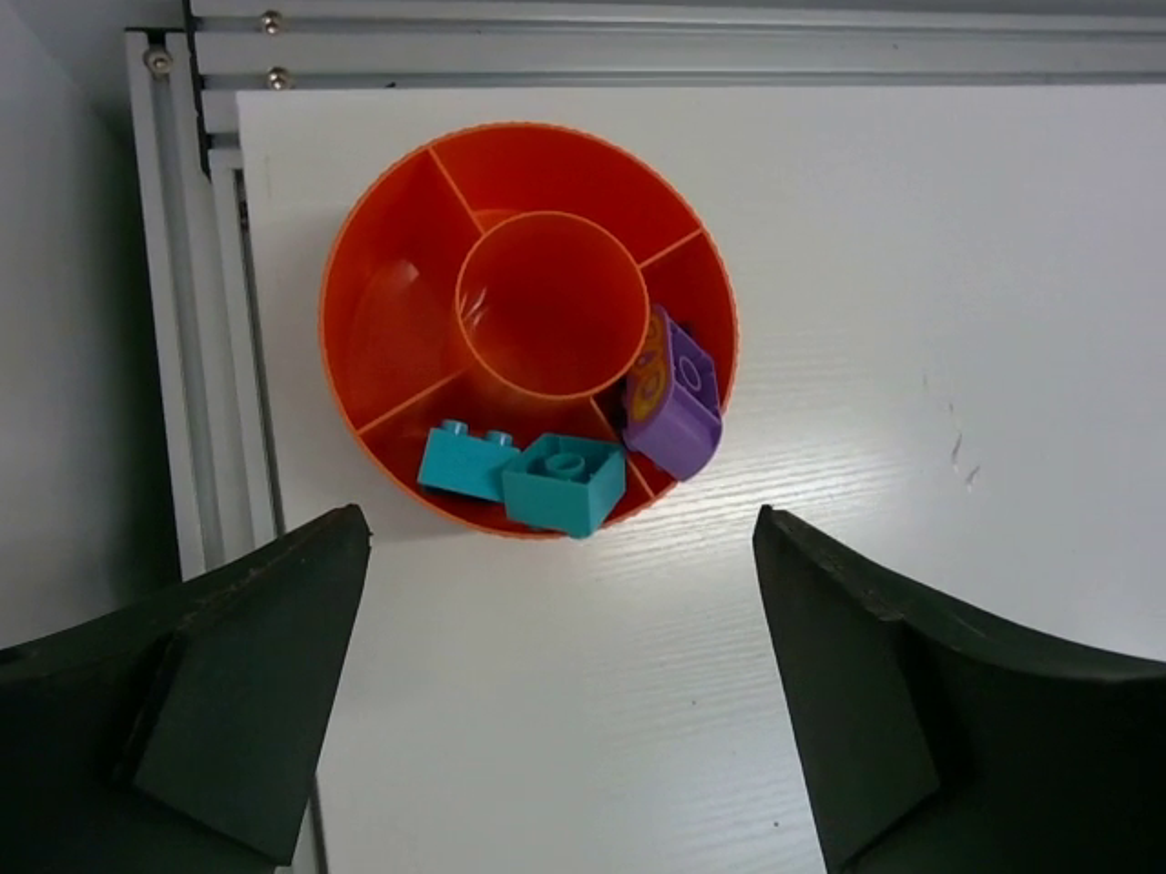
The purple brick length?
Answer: 55 millimetres.
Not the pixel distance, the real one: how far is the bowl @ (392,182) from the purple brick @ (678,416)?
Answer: 128 millimetres.
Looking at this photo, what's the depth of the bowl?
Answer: 247 millimetres.
